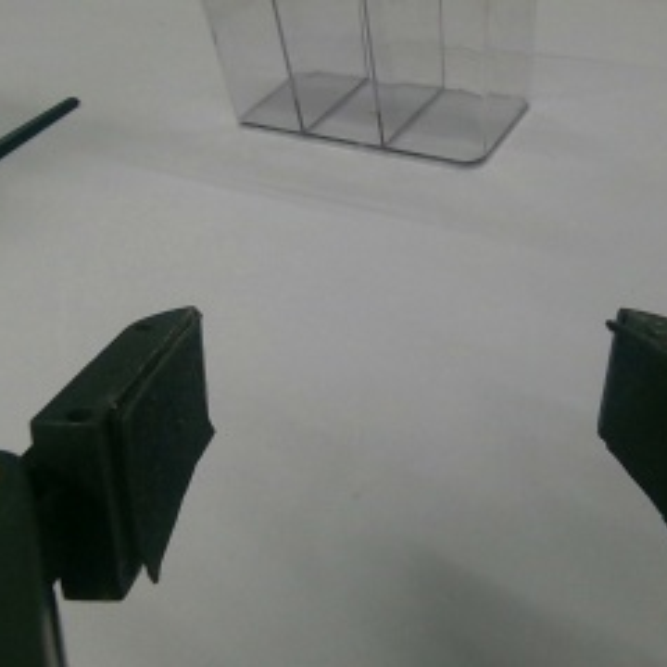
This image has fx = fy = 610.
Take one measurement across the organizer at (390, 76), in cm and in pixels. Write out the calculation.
Physical span ≈ 13.1 cm
Edge pixels: (226, 81), (529, 81)
Span in pixels = 529 - 226 = 303 px
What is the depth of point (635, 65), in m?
0.28
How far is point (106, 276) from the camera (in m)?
0.22
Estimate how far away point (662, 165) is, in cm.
22.2
